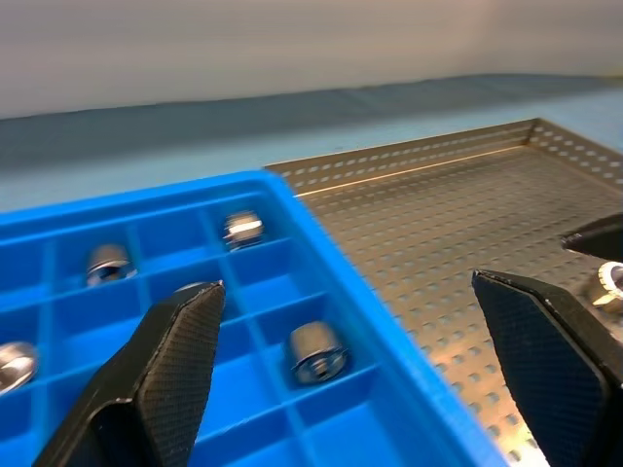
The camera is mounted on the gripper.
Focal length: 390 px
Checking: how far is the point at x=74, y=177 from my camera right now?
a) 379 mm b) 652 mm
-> a
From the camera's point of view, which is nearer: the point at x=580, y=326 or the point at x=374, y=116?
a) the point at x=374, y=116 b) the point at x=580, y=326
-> b
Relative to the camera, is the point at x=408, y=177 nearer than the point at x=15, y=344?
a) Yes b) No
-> b
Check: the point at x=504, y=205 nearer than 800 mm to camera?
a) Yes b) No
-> a
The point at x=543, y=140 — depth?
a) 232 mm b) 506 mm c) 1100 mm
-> b
